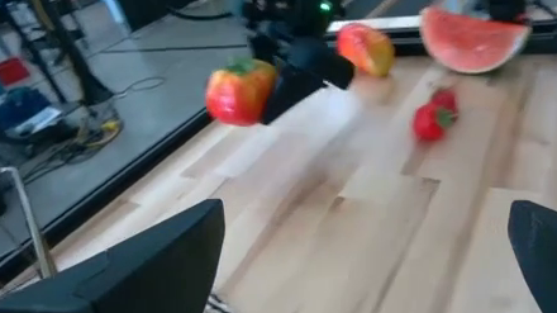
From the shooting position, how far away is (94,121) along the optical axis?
3.265 m

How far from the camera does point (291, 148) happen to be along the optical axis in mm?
487

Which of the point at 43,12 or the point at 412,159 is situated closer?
the point at 412,159

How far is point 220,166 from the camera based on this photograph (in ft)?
1.654

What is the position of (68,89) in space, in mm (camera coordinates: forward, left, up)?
(3649, 1735, 565)

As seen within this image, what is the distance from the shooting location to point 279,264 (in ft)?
1.129

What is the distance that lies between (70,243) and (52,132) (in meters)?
3.061

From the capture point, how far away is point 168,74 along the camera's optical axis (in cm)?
371.8

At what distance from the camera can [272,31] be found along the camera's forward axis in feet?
1.303

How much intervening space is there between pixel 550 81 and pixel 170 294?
499mm

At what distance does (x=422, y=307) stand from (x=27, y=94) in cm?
368.4

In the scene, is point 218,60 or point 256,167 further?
point 218,60

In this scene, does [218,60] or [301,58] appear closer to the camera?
[301,58]

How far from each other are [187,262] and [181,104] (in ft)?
10.280

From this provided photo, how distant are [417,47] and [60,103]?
3514 millimetres

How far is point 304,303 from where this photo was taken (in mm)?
303

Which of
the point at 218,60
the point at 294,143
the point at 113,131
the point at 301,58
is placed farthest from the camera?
the point at 218,60

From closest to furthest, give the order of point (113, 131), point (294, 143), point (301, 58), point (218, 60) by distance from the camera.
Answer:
point (301, 58), point (294, 143), point (113, 131), point (218, 60)

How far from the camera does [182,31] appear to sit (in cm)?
480.1

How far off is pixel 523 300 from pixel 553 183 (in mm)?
123

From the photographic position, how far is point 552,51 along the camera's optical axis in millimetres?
482

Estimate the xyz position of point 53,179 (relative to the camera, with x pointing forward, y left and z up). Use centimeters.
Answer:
(272.1, 137.4, -13.9)

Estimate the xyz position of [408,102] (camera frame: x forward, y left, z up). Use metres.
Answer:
(0.494, -0.162, 0.068)
